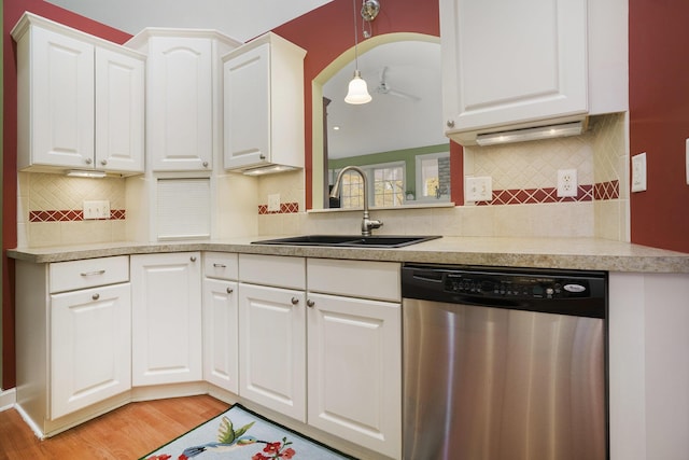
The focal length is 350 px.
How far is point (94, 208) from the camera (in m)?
2.389
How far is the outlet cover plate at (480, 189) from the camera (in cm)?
180.9
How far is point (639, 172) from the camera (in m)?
1.209
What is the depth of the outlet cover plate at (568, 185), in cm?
160.6
